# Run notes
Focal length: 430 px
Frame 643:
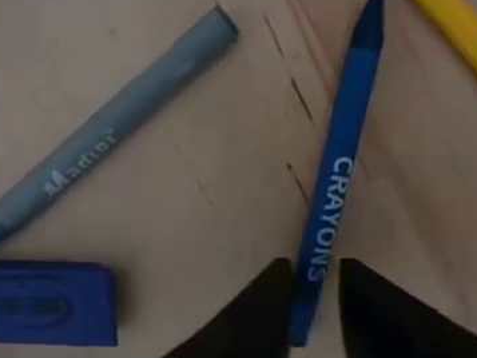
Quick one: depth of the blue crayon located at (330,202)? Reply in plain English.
It's about 4.0 inches away.
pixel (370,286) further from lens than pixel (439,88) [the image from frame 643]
no
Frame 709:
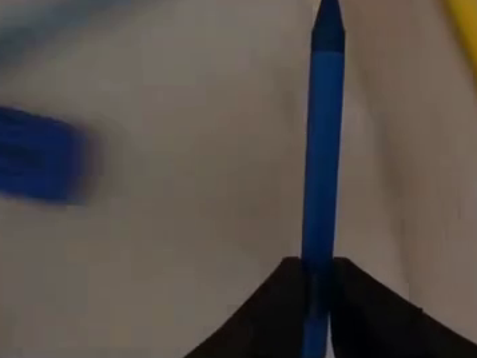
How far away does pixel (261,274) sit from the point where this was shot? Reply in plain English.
It's 5.0 inches away.
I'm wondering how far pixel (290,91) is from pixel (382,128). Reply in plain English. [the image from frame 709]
I'd say 1.1 inches.
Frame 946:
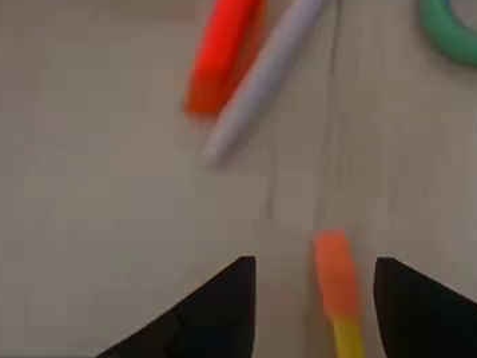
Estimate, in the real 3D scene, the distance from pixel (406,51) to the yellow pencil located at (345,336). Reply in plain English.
It comes to 3.8 inches.
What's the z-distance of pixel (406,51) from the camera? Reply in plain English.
Depth: 5.7 inches.
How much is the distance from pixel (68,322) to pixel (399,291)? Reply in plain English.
Looks like 3.7 inches.
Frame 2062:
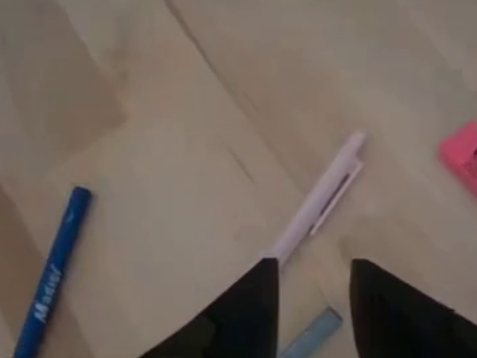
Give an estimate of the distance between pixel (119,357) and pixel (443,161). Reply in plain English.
Close to 6.4 inches.
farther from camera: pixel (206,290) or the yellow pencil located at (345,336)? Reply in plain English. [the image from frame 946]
I think the yellow pencil located at (345,336).
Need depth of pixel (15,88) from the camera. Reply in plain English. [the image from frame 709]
Maybe 4.5 inches.
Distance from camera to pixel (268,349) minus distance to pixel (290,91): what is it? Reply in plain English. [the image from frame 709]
That's about -2.2 inches.
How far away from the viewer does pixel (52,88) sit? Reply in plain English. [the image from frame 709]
I'd say 4.5 inches.
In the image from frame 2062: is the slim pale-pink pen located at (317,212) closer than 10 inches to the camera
yes
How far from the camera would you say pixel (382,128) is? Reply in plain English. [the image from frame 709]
4.8 inches, roughly.
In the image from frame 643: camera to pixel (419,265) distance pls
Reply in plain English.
4.3 inches.
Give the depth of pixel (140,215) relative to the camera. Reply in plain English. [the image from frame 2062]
That's 7.9 inches.
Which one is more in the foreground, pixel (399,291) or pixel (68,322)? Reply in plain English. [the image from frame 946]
Pixel (399,291), it seems.
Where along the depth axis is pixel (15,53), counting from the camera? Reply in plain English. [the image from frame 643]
Close to 4.4 inches.
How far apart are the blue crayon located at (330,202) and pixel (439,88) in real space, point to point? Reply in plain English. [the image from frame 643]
About 1.5 inches, straight-line.
